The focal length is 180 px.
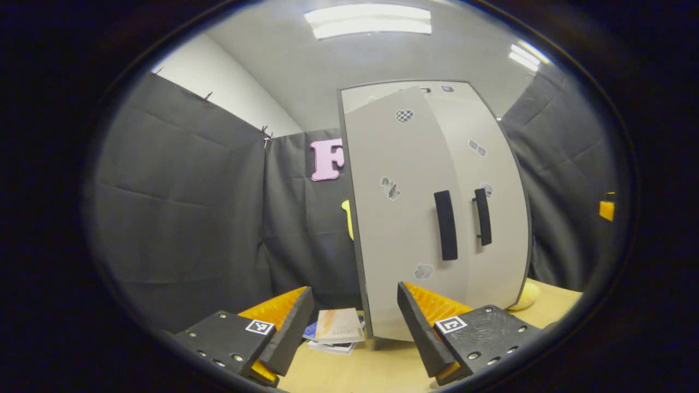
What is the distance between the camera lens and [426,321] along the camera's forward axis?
64 millimetres

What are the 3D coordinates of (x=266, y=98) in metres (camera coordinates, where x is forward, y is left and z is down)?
(0.879, 0.552, -0.755)

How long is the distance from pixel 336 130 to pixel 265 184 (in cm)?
31.2

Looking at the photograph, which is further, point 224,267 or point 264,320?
point 224,267

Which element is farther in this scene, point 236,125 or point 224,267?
point 236,125

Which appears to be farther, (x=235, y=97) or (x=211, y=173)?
(x=235, y=97)

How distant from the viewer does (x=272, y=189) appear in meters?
0.51

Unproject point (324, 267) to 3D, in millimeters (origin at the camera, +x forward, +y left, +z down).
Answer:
(458, 72, 220)

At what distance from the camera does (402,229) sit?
179 mm

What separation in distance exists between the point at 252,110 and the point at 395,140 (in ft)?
3.13

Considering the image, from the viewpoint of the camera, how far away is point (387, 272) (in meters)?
0.18

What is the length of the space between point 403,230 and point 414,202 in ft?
0.12

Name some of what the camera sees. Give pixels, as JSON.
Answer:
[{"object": "cabinet", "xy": [436, 207]}]

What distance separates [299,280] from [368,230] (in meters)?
0.39

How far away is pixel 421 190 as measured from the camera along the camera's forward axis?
17.3 centimetres

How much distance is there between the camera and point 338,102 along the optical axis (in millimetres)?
248

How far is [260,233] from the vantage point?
0.46 m

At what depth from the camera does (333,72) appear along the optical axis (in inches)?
32.32
